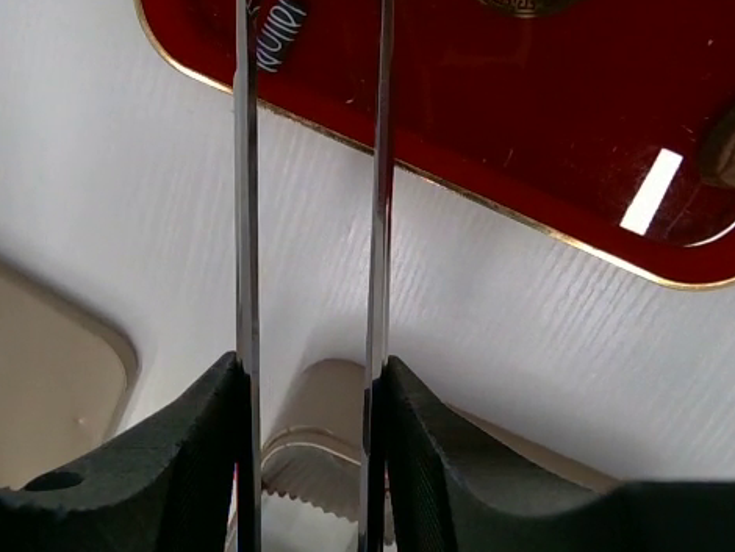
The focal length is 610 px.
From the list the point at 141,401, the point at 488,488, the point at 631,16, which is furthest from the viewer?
the point at 141,401

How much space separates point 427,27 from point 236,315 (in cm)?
14.3

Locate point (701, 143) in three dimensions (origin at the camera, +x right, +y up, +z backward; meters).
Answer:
(0.114, 0.045, -0.218)

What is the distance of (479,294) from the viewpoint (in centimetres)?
25.3

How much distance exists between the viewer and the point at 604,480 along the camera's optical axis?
270 mm

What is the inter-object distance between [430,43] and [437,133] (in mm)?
32

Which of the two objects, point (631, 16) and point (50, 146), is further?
point (50, 146)

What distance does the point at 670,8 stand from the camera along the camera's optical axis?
20.5cm

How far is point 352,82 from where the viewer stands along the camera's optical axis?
0.23m

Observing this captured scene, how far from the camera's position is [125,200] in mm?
262

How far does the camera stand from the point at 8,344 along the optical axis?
0.30 meters

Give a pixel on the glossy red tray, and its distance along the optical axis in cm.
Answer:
[524, 89], 22.0 cm

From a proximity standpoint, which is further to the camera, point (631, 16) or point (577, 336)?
point (577, 336)

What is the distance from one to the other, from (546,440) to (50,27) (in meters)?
0.27

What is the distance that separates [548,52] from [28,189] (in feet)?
0.74

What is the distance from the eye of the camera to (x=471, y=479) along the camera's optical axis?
0.08 m

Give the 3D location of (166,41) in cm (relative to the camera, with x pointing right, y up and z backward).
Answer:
(-7.2, 8.4, -21.7)

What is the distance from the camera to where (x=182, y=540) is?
0.08 meters
